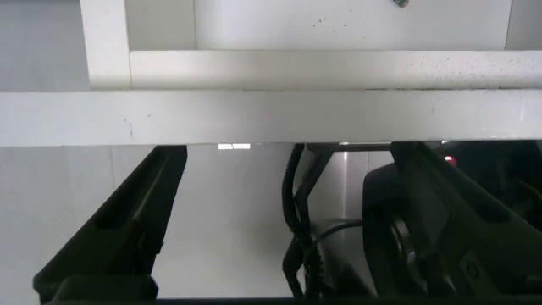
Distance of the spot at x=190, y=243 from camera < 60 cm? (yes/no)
Yes.

